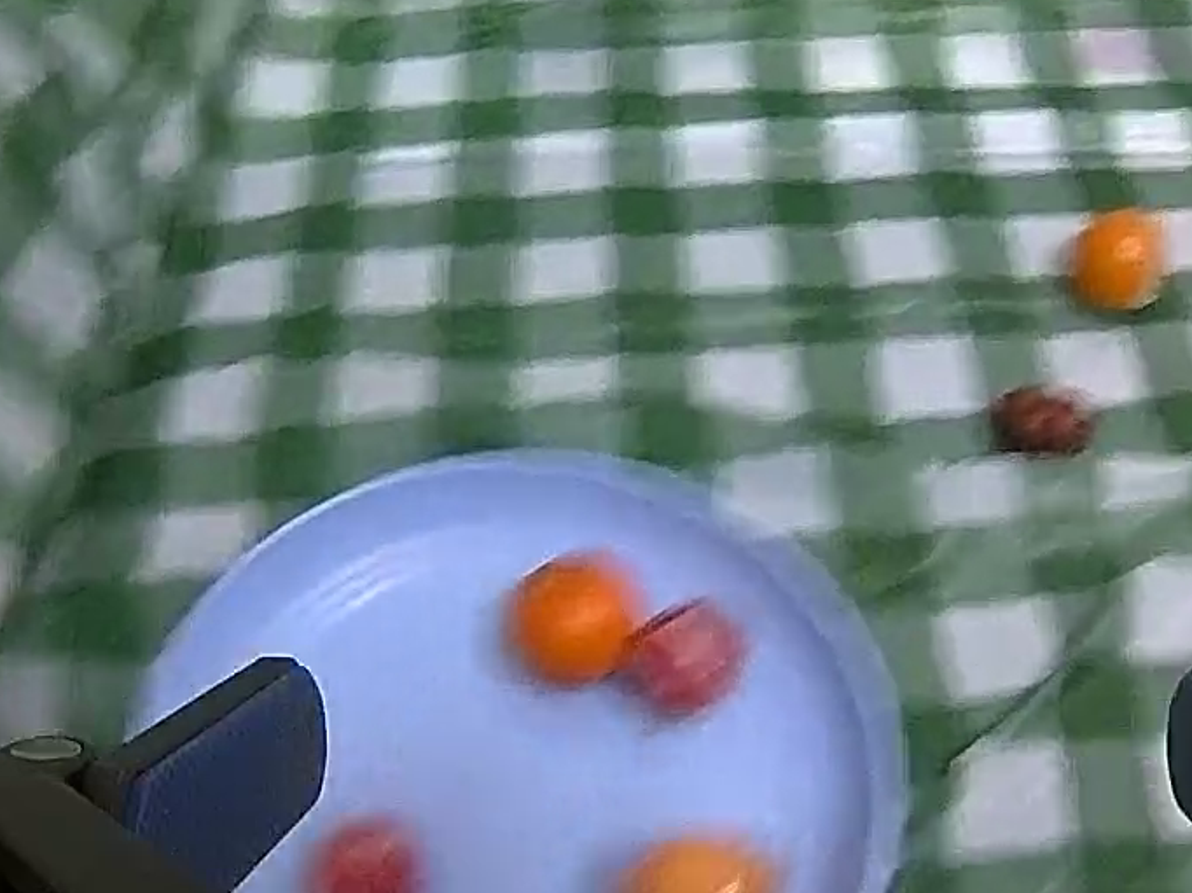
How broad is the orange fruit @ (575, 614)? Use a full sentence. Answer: The orange fruit @ (575, 614) is roughly 0.035 m across.
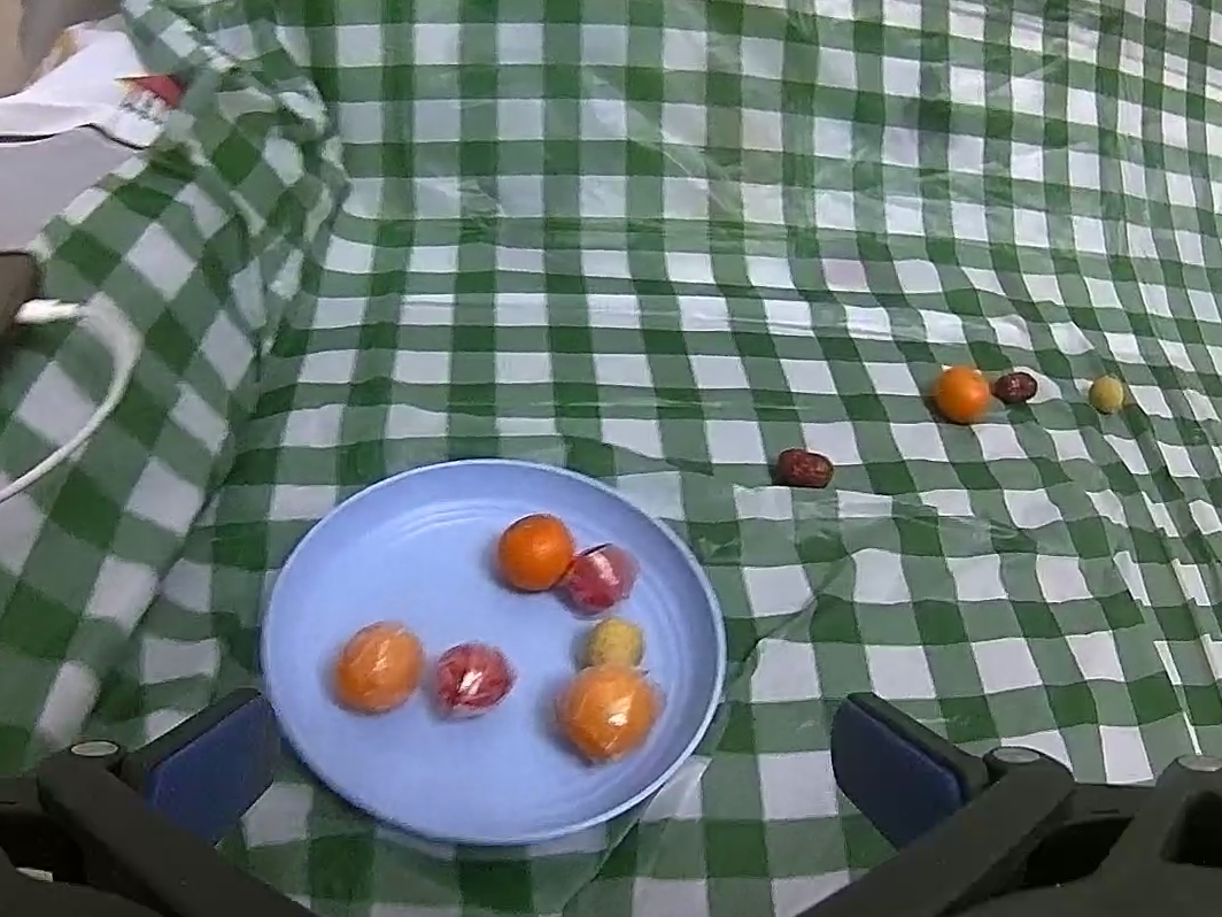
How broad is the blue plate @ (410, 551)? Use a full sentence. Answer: The blue plate @ (410, 551) is roughly 0.197 m across.
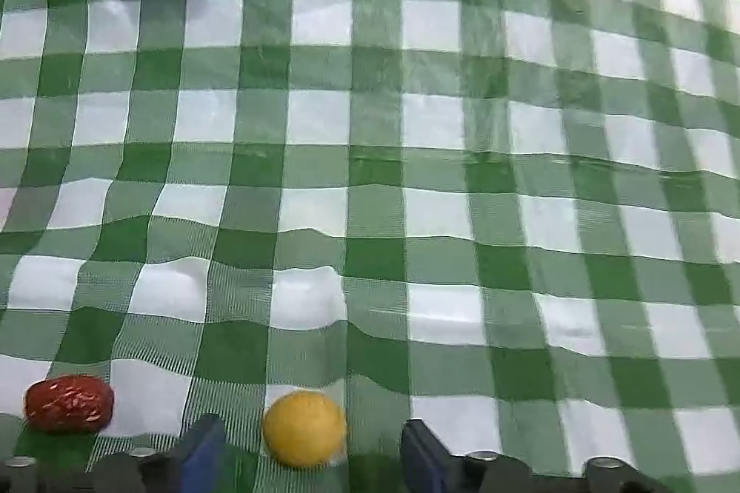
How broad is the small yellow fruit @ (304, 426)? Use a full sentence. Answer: The small yellow fruit @ (304, 426) is roughly 0.027 m across.
